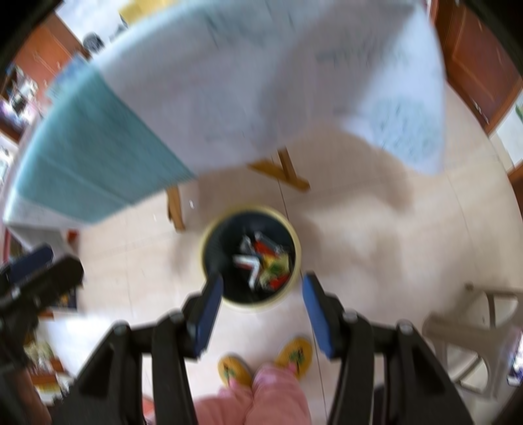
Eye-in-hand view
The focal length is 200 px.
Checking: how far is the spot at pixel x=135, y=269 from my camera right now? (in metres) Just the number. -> 0.760
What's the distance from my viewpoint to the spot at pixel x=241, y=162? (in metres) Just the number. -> 0.213
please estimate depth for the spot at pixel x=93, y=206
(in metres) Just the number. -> 0.207
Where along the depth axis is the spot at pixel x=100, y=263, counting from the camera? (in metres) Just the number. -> 0.820
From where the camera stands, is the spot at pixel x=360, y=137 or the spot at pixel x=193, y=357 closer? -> spot at pixel x=193, y=357
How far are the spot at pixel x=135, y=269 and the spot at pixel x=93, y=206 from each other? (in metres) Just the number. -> 0.684
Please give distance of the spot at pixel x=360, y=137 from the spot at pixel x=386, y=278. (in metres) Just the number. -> 0.555
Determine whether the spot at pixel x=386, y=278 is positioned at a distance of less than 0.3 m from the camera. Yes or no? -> No
